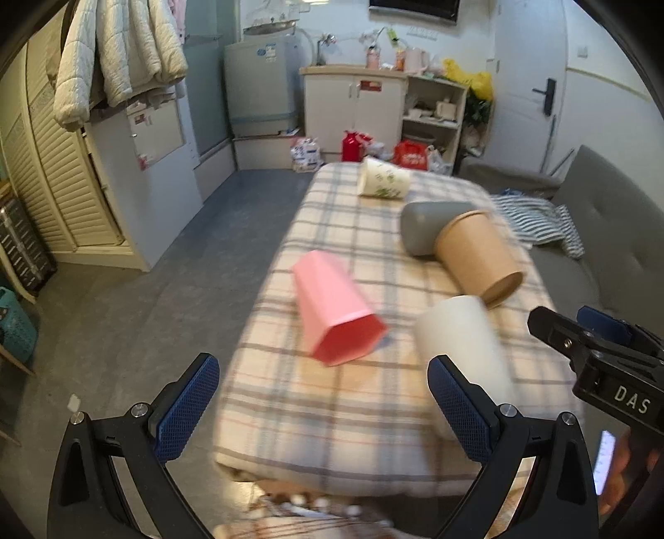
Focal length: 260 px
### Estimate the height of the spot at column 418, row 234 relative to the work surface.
4.1 centimetres.

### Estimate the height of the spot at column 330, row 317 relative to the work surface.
6.0 centimetres.

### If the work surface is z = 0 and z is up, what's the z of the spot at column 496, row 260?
6.9 centimetres.

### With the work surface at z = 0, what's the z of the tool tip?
9.2 centimetres.

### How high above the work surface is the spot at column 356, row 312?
6.1 centimetres.

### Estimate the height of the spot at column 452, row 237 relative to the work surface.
5.8 centimetres.

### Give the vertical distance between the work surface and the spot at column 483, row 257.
6.5 centimetres.

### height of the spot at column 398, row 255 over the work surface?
0.0 centimetres.

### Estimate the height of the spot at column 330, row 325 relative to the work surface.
6.0 centimetres.

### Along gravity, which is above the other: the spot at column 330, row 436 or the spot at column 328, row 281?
The spot at column 328, row 281.

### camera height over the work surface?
21.1 centimetres.

